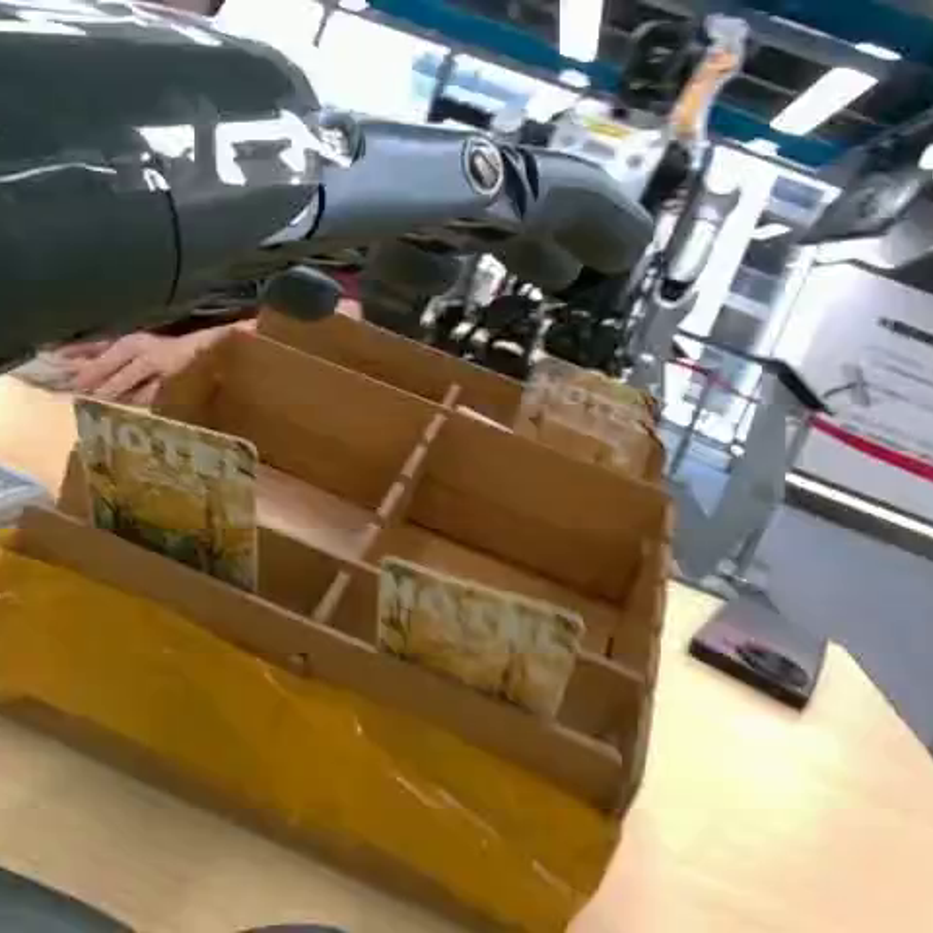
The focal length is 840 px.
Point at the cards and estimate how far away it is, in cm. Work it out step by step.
Location: (170, 490)
Opposite edges: (78, 466), (255, 518)
Apparent size = sqrt((255 - 78)**2 + (518 - 466)**2) = 184 px
Actual size ~ 5.4 cm
Distance from the camera = focal length * actual size / apparent size = 840 * 5.4 / 184 = 24.7 cm
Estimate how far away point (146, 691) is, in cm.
23.7
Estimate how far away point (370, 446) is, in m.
0.330
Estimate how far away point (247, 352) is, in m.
0.332
